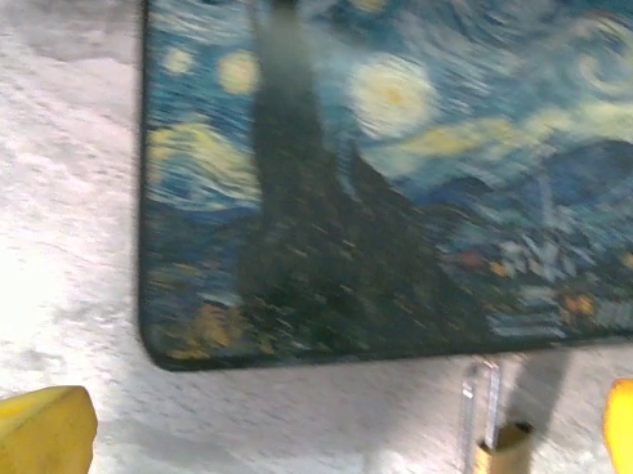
[request] The padlock at (494, 460) — depth, in m? Just the number.
[reply] 0.222
[request] Relative to the gripper, how far over to the left or right is the padlock at (494, 460), in m? Just the number. Positive means left.
[reply] -0.067
[request] Gripper-frame vertical error to the padlock at (494, 460), in m? Just the number. Use signs: + is up.
[reply] -0.119
